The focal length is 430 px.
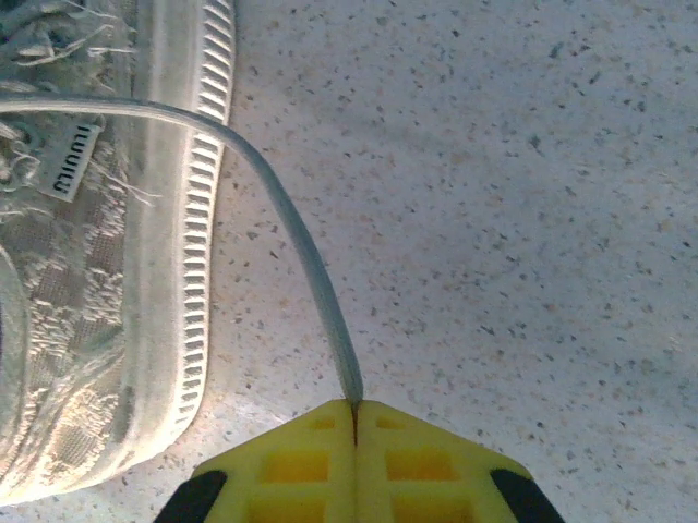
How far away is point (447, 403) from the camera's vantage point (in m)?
0.158

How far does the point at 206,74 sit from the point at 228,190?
4.3 cm

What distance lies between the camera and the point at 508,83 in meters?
0.150

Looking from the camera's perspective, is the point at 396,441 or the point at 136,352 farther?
the point at 136,352

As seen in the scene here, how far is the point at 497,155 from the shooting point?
15.1 centimetres

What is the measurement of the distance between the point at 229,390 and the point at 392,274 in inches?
3.25

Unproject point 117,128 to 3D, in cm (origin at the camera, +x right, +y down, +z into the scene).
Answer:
(-7.2, -4.2, 13.0)

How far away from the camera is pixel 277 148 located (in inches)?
6.60

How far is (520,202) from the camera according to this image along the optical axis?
0.150m

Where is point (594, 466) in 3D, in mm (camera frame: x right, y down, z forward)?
(86, 70, 148)

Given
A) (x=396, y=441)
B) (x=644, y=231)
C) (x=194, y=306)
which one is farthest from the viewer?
(x=194, y=306)

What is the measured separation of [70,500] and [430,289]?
189 mm

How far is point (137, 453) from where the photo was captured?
15.0 cm

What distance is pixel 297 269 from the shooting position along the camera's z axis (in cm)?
16.8

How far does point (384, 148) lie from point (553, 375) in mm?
102

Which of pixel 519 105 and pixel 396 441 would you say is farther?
pixel 519 105

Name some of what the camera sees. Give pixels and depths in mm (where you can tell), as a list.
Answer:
- thin lace [300,245]
- shoe [98,272]: 128 mm

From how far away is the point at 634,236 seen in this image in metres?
0.143
